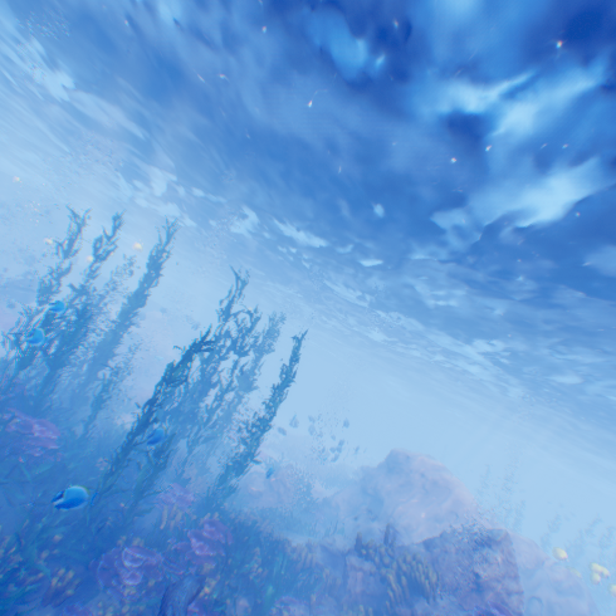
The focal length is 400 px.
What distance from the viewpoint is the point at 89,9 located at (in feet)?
42.1

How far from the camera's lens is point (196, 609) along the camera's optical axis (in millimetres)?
8567

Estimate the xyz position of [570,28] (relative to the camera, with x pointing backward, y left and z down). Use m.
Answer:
(-6.50, -4.19, -4.42)

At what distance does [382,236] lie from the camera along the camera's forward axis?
16623 millimetres

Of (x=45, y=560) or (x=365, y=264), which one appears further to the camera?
(x=365, y=264)

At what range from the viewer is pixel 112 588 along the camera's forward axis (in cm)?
870

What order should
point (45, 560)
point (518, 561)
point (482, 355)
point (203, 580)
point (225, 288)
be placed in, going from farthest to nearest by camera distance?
point (225, 288) → point (482, 355) → point (518, 561) → point (45, 560) → point (203, 580)

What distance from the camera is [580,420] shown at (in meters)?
27.1

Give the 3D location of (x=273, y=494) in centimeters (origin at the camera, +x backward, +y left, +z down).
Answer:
(-1994, 170, 952)

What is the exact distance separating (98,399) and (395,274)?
13604 mm

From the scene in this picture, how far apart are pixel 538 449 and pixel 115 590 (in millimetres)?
54665

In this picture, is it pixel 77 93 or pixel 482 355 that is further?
pixel 482 355

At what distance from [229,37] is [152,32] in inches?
118

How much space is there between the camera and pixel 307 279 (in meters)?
29.0

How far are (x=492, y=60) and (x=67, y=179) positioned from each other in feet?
133

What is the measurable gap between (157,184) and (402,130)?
1940cm

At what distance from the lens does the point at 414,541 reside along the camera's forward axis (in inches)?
688

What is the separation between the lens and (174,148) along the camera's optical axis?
19.3 metres

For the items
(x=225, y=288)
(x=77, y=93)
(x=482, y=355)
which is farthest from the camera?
(x=225, y=288)

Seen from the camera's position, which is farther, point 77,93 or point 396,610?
point 77,93

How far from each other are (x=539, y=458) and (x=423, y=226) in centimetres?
5845

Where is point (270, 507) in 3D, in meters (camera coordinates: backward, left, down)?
(-17.60, 1.62, 8.98)

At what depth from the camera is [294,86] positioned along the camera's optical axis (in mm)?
11145
